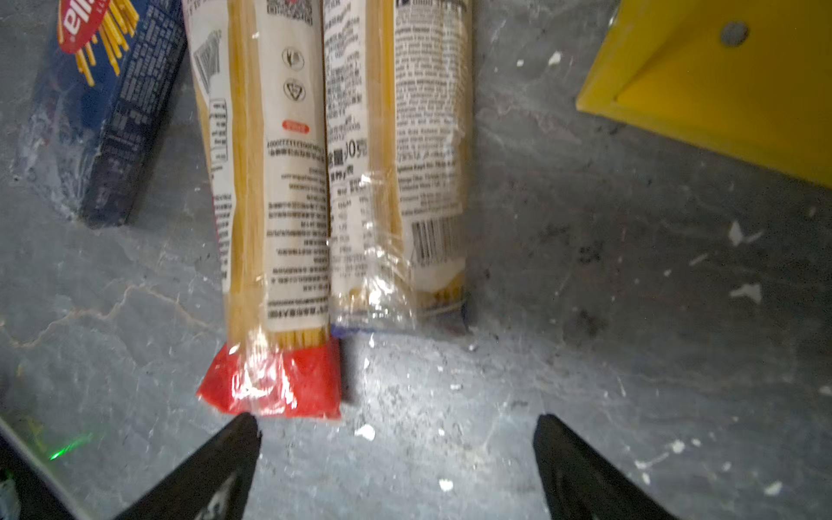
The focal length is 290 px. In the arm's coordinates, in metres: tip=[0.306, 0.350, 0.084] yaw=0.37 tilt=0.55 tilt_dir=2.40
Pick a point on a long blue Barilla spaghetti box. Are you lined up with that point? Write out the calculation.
Long blue Barilla spaghetti box: at (117, 42)
Going straight down, the gripper lands at: (431, 357)
Error right in the image ≈ -0.187 m
Error up in the image ≈ 0.179 m
Image right, in the arm's axes = (cos(yaw), sin(yaw)) = (cos(0.37), sin(0.37)) = (0.932, 0.362)
Image up, in the arm's axes = (-sin(yaw), cos(yaw)) = (-0.362, 0.932)
Move = error right × image right + error up × image up = -0.187 × (0.932, 0.362) + 0.179 × (-0.362, 0.932) = (-0.239, 0.099) m
Target = tip + move = (0.306, 0.350) + (-0.239, 0.099) = (0.067, 0.449) m
Distance to move = √((-0.239)² + 0.099²) = 0.259 m
Lined up (within 0.02 m)? 0.259 ≥ 0.02, so no
